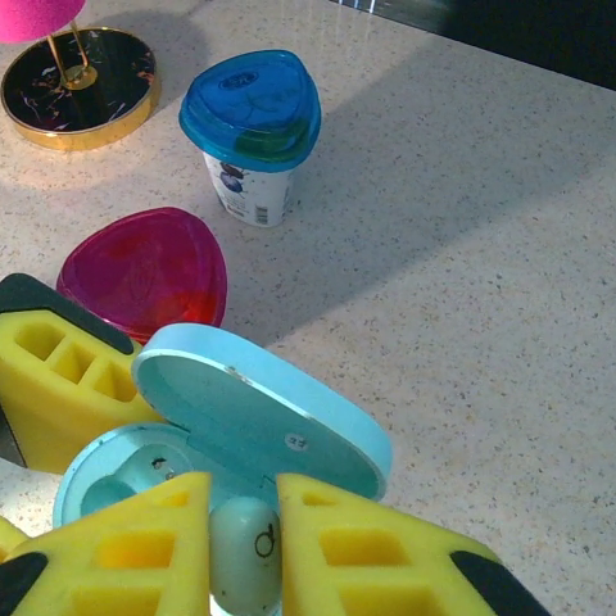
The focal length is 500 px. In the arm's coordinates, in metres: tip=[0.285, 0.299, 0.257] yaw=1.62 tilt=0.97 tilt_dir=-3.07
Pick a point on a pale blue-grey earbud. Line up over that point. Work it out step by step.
Pale blue-grey earbud: pixel (247, 555)
Where the gripper would land: (245, 499)
Error right in the picture ≈ 0.000 m
Error up in the picture ≈ -0.009 m
Picture right, in the arm's axes = (cos(yaw), sin(yaw)) = (cos(1.62), sin(1.62)) = (-0.049, 0.999)
Picture up, in the arm's axes = (-sin(yaw), cos(yaw)) = (-0.999, -0.049)
Move = error right × picture right + error up × picture up = 0.000 × (-0.049, 0.999) + (-0.009) × (-0.999, -0.049) = (0.009, 0.000) m
Target = tip + move = (0.285, 0.299) + (0.009, 0.000) = (0.294, 0.299) m
Length of the move = √(0.009² + 0.000²) = 0.009 m
Lined up to begin with (within 0.02 m)? 0.009 < 0.02, so yes
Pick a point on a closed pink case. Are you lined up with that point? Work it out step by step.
Closed pink case: pixel (144, 270)
Where the gripper would land: (245, 499)
Error right in the picture ≈ -0.060 m
Error up in the picture ≈ 0.144 m
Picture right, in the arm's axes = (cos(yaw), sin(yaw)) = (cos(1.62), sin(1.62)) = (-0.049, 0.999)
Picture up, in the arm's axes = (-sin(yaw), cos(yaw)) = (-0.999, -0.049)
Move = error right × picture right + error up × picture up = -0.060 × (-0.049, 0.999) + 0.144 × (-0.999, -0.049) = (-0.141, -0.067) m
Target = tip + move = (0.285, 0.299) + (-0.141, -0.067) = (0.144, 0.232) m
Length of the move = √((-0.141)² + (-0.067)²) = 0.156 m
Lined up (within 0.02 m)? 0.156 ≥ 0.02, so no
